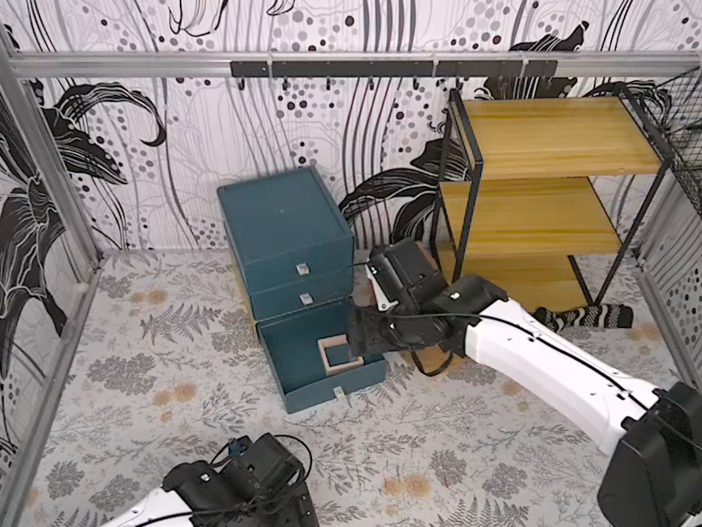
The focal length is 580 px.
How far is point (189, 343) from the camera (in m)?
1.092
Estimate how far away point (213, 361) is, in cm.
107.0
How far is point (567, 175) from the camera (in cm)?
114.0
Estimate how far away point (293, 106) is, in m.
1.023
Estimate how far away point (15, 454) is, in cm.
100.1
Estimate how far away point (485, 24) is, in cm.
91.3
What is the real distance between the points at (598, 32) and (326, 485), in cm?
83.7
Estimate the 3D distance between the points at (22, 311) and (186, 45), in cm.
53.8
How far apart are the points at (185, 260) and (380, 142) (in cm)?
47.9
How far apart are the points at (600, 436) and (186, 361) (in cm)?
75.4
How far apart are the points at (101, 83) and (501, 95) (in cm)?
68.3
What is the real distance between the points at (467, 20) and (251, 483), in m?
0.757
